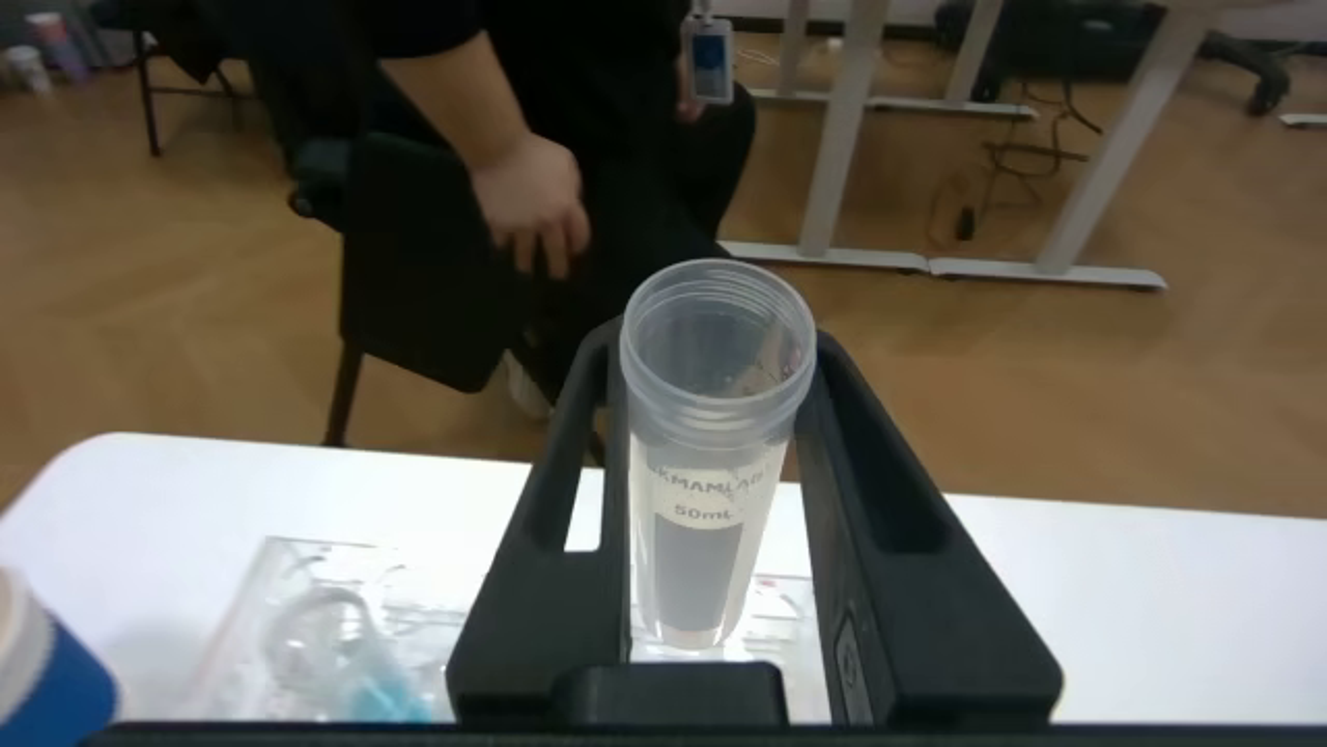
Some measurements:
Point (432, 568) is 6.6 centimeters above the tabletop.
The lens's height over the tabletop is 32.1 centimeters.
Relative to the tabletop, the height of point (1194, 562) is 0.0 centimeters.
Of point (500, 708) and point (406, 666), point (500, 708) is higher.
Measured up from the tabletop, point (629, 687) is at 23.5 centimeters.
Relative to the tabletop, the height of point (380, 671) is 7.2 centimeters.
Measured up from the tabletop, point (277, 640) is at 6.2 centimeters.
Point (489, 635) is 23.4 centimeters above the tabletop.
